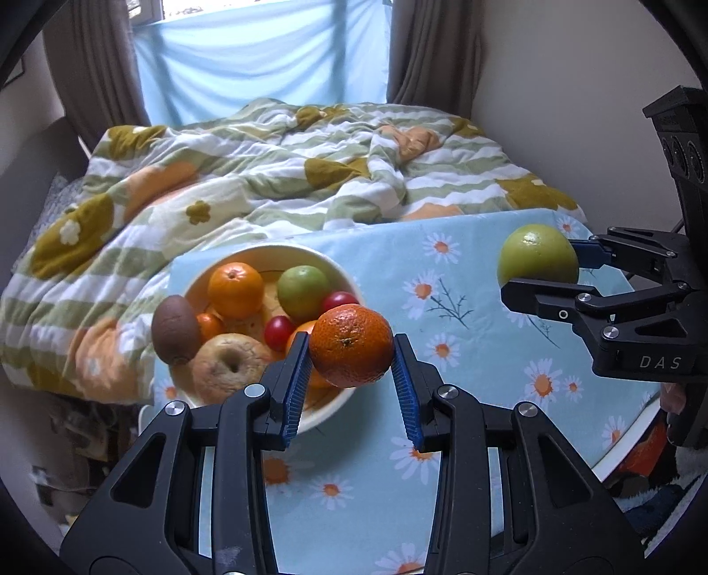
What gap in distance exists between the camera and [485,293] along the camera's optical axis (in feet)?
0.980

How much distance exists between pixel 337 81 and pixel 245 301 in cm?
139.6

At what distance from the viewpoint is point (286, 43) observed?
37.57 inches

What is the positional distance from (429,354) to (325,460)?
0.466ft

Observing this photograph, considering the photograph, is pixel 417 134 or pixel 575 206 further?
pixel 417 134

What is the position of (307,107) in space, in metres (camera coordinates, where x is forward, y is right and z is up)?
(1.002, -0.189, 0.692)

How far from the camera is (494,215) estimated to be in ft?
1.275

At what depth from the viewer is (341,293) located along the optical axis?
0.241m

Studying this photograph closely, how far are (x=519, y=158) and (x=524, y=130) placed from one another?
0.132m

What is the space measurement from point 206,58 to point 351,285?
1.413 meters

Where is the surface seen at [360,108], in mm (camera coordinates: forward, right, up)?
(1031, 36, 699)

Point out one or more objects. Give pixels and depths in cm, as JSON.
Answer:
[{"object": "cream bowl", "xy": [330, 409], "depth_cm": 18.8}, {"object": "rumpled flowered blanket", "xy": [266, 177], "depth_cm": 66.1}, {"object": "light blue daisy cloth", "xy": [465, 288], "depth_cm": 30.2}, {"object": "kiwi", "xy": [175, 330], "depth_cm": 19.0}, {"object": "orange tangerine", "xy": [351, 345], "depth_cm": 9.9}, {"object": "green apple", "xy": [303, 288], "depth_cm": 23.8}]

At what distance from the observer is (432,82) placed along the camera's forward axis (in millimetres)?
1123

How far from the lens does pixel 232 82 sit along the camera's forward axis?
3.394ft

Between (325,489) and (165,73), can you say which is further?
(165,73)

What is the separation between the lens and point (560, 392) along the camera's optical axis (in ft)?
0.713

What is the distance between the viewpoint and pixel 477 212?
608 mm

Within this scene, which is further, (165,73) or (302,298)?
(165,73)
